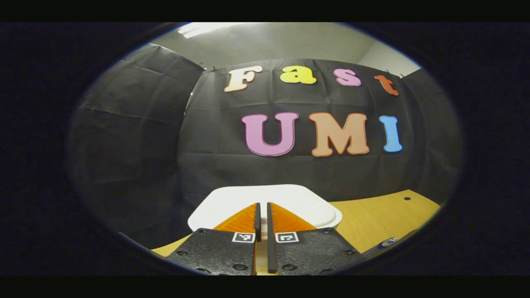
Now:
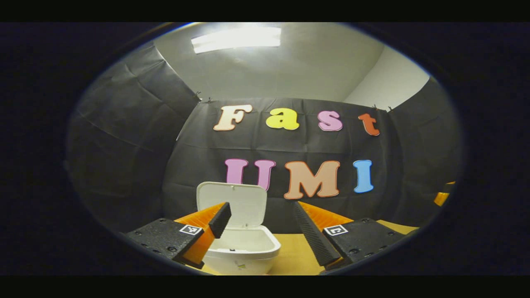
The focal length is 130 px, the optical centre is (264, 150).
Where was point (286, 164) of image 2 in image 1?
[310, 116]
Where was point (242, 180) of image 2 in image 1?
[263, 137]
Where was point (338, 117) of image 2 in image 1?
[354, 75]
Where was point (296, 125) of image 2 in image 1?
[313, 79]
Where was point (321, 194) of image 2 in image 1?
[351, 151]
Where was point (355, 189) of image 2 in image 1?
[385, 148]
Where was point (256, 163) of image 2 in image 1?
[276, 116]
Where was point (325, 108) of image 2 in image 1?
[339, 67]
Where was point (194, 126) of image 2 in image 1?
[203, 93]
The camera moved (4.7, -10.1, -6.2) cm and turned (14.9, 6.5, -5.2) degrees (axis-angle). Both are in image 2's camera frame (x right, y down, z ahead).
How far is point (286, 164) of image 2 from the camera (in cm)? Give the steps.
Match in image 1: (310, 116)
Lens distortion: too large to triangulate
Depth ≈ 76.7 cm
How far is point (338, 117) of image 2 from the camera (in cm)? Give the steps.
Match in image 1: (354, 75)
Lens distortion: too large to triangulate
Depth ≈ 86.4 cm
